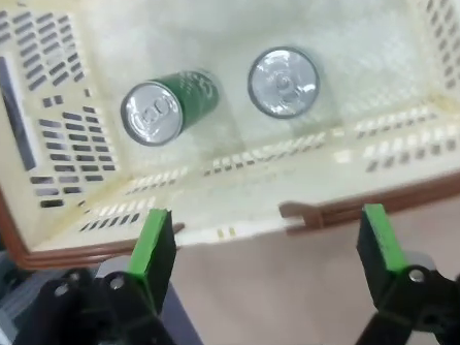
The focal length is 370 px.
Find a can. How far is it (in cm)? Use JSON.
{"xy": [162, 106], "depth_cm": 27.5}
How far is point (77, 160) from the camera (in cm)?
36.1
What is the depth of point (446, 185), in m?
0.17
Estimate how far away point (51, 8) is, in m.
0.36
